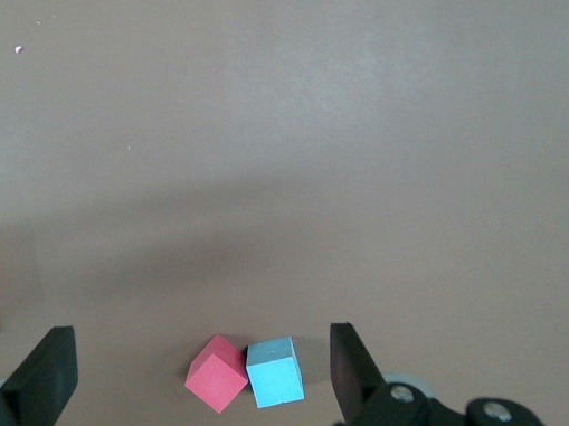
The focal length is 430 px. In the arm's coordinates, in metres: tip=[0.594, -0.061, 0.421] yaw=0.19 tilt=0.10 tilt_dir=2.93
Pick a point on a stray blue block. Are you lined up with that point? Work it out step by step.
Stray blue block: at (273, 367)
Where the gripper would land: (251, 192)
Offset right in the picture ≈ 0.028 m
Offset up in the picture ≈ -0.218 m
Picture right, in the arm's axes = (cos(yaw), sin(yaw)) = (cos(0.19), sin(0.19)) = (0.982, 0.189)
Picture up, in the arm's axes = (-sin(yaw), cos(yaw)) = (-0.189, 0.982)
Move = offset right × picture right + offset up × picture up = 0.028 × (0.982, 0.189) + (-0.218) × (-0.189, 0.982) = (0.069, -0.209) m
New position = tip + move = (0.594, -0.061) + (0.069, -0.209) = (0.663, -0.270) m
Distance to move = √(0.069² + (-0.209)²) = 0.220 m
Lined up (within 0.02 m)? 0.220 ≥ 0.02, so no
